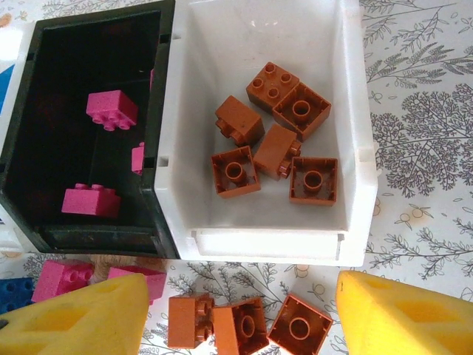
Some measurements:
1. Relative to the pink brick at <111, 109>, which way, right or left in the camera view, is the gripper's sideways misalignment?
[A] left [B] right
[B]
2. Would the pink brick at <111, 109> have a bigger row number than the blue brick at <15, 290> in an image array where row 0 is the top?
[A] yes [B] no
[B]
3. Suppose someone exchanges the positions of the pink brick at <111, 109> and the blue brick at <15, 290>; where would the blue brick at <15, 290> sit relative to the pink brick at <111, 109> in the photo, left or right?
[A] left [B] right
[B]
4. Someone sees this photo reflected in a mirror. Which half, right or left, should they look at to find the black container at <106, 51>?
[A] left [B] right
[B]
